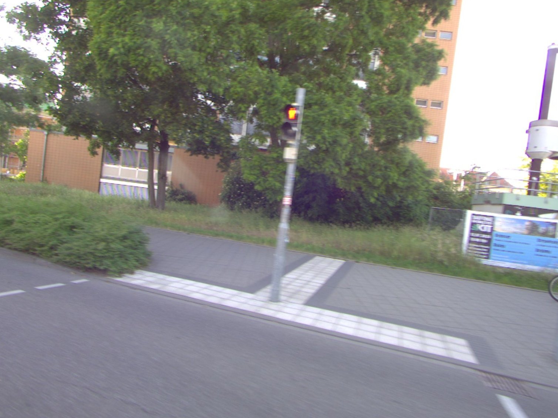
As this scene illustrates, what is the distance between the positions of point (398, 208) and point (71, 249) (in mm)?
18318

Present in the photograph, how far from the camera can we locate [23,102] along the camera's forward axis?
947 centimetres

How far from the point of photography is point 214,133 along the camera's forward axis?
40.7ft

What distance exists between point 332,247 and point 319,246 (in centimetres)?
52

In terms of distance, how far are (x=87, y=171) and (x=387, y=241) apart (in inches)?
991

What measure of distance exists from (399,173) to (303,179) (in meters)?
7.67

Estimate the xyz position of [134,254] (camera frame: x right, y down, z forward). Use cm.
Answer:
(-295, 90, 731)

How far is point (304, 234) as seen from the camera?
12991 millimetres

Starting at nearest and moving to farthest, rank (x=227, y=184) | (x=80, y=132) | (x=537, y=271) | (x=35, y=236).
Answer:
(x=35, y=236) < (x=537, y=271) < (x=80, y=132) < (x=227, y=184)

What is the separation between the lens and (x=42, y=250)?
6.71 meters

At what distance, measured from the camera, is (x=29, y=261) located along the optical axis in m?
6.81

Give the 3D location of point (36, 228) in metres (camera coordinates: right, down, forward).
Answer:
(-4.82, 0.36, 7.05)

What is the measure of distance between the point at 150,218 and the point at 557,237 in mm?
14898

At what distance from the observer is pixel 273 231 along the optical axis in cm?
1430

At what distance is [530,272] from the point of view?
10961 mm

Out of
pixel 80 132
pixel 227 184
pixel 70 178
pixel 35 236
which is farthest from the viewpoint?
pixel 70 178

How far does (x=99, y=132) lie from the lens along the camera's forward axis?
1595 centimetres

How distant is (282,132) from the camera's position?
5.81 metres

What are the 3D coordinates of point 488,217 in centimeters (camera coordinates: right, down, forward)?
(720, 30, 1293)

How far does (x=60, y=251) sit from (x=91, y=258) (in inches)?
30.4

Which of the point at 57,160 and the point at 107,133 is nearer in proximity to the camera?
the point at 107,133

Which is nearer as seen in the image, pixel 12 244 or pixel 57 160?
pixel 12 244

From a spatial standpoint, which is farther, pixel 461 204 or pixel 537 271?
pixel 461 204
